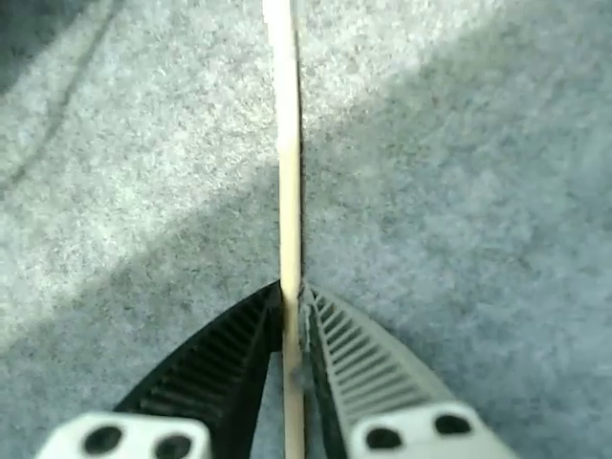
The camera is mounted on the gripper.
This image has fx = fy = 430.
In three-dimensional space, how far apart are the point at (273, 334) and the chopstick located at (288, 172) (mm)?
Around 45 millimeters
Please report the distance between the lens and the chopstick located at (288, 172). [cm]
Around 12.0 centimeters
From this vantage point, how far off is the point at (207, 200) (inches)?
Around 5.0 inches
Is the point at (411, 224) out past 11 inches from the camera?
No
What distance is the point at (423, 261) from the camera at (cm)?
Around 11.4 centimeters
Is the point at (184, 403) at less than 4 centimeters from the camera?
No
